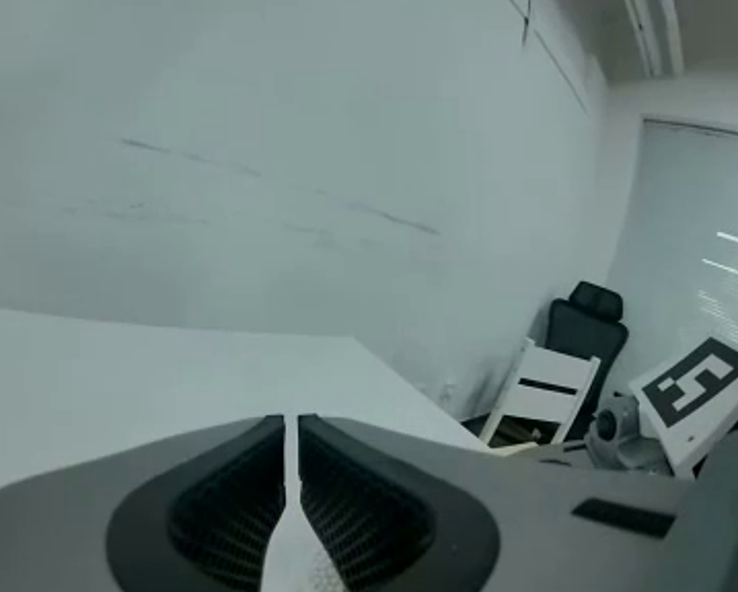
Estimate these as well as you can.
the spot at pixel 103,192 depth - 471 mm
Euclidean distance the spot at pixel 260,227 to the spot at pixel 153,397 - 507 mm
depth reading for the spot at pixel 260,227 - 723 mm
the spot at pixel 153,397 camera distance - 319 mm
